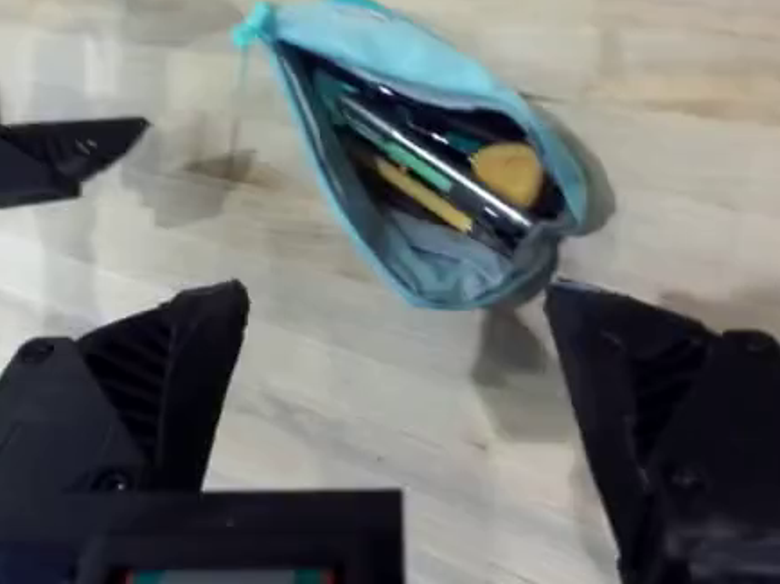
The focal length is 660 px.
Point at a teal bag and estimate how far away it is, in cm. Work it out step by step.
Pixel: (450, 275)
Edge pixels: (335, 209), (483, 67)
Size in the image = sqrt((483 - 335)^2 + (209 - 67)^2) = 205 px
Physical size ≈ 10.5 cm
Distance = focal length * physical size / size in the image = 660 * 10.5 / 205 = 33.8 cm
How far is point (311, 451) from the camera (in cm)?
43.7
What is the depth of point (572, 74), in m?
0.389
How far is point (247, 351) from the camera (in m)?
0.465
